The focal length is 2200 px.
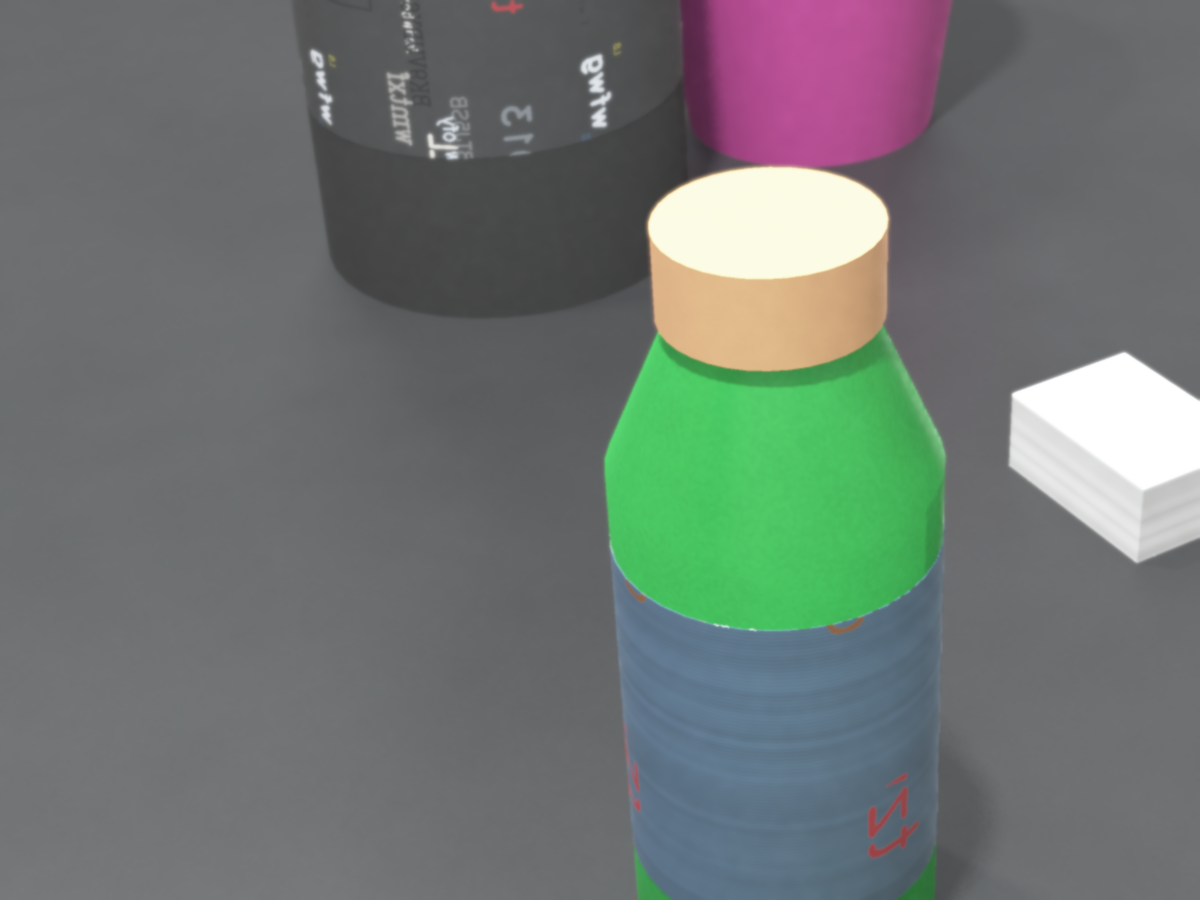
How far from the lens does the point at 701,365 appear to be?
10.91 inches

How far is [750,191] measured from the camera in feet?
0.933

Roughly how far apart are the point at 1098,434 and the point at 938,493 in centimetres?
13.3

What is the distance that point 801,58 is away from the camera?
0.530 metres

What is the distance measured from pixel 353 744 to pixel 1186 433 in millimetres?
165

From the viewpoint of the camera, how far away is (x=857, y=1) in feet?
1.710

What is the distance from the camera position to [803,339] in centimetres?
27.0

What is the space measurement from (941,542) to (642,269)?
22.0 cm

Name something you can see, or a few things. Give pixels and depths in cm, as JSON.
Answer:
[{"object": "block", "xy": [1114, 453], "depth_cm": 40.7}]

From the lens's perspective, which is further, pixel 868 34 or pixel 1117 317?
pixel 868 34

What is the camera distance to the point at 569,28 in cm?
46.5

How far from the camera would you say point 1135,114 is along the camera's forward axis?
56.4 centimetres

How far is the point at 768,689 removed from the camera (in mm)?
290

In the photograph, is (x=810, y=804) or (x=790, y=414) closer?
(x=790, y=414)

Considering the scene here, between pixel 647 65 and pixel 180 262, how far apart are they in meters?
0.127

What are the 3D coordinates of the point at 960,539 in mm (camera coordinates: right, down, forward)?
(68, 17, 416)

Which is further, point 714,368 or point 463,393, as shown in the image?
point 463,393

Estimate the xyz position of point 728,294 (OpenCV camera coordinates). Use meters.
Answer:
(0.016, -0.019, 0.267)
